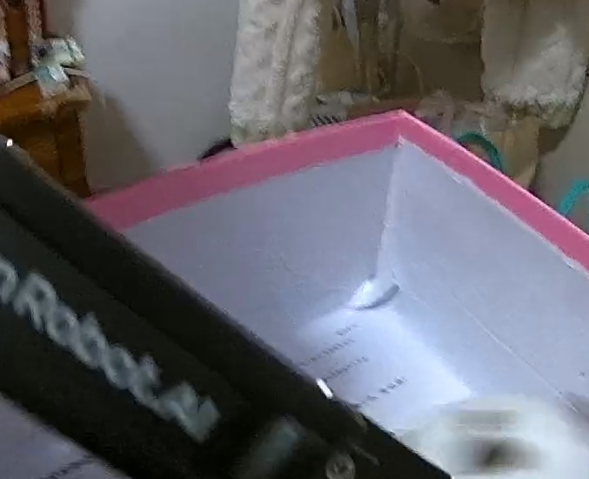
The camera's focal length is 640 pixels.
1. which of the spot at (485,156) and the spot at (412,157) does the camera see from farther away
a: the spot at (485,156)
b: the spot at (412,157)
a
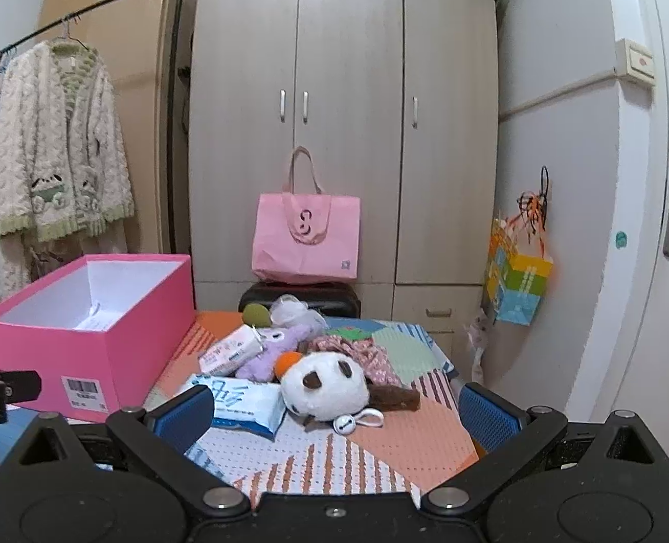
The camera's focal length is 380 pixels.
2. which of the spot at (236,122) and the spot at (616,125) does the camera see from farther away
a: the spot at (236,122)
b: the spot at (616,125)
a
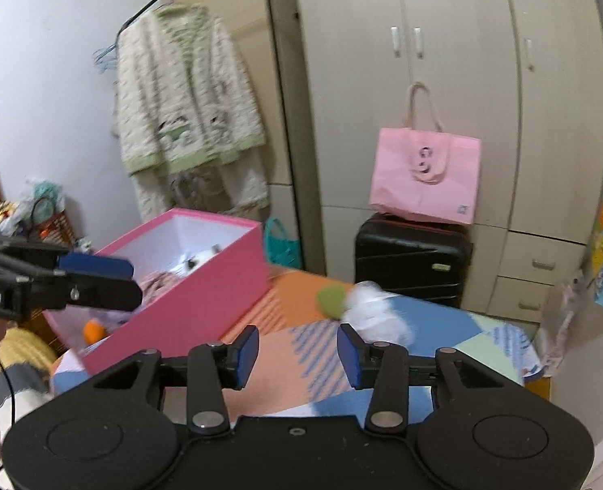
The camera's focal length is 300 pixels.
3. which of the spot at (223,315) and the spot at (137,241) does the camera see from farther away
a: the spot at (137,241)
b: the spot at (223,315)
a
